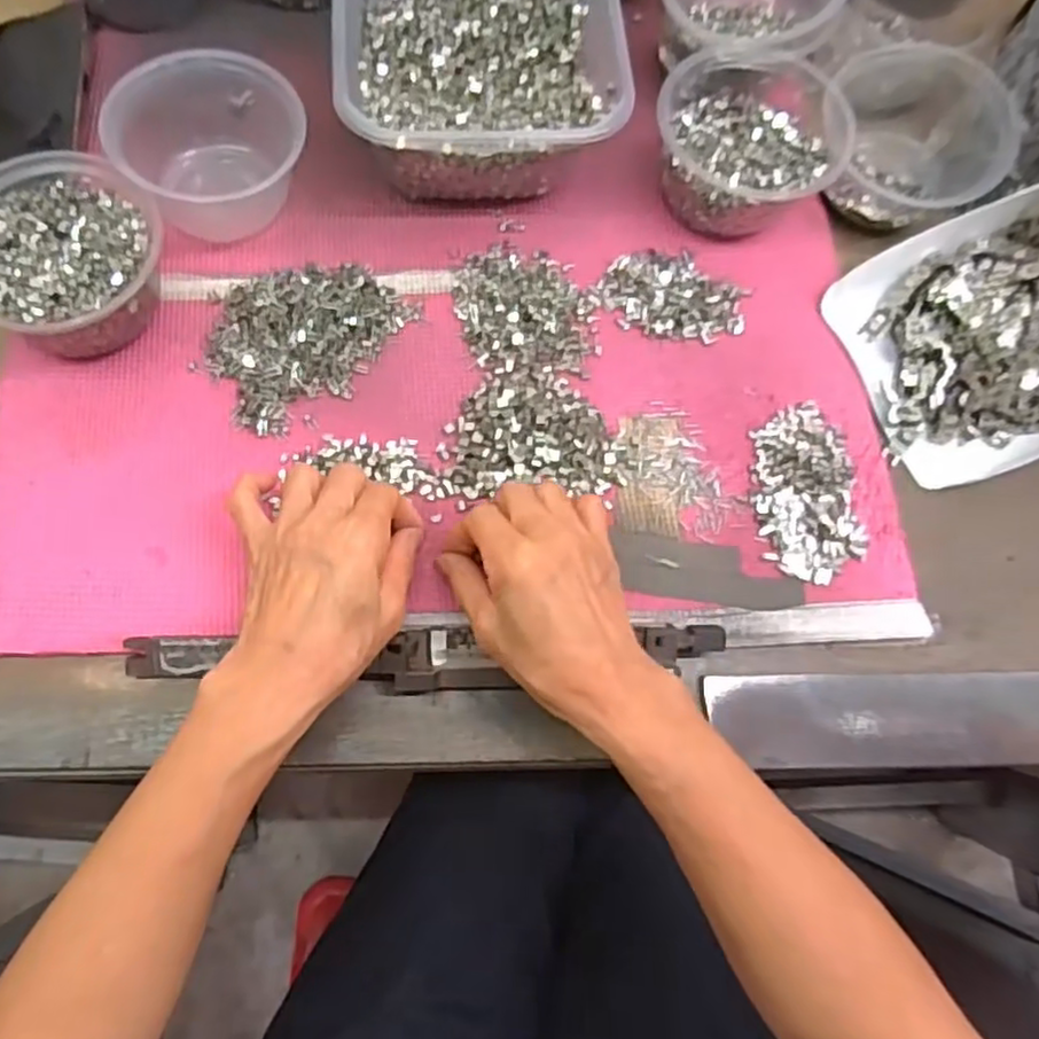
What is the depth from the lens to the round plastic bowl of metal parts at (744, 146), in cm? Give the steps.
Edge pixels: (659, 134), (854, 134)
Actual span across the view ~ 12.5 cm
Span in the image = 854 - 659 = 195 px
Focal length ~ 750 px
Distance = focal length * actual span / span in the image = 750 * 12.5 / 195 = 48.1 cm
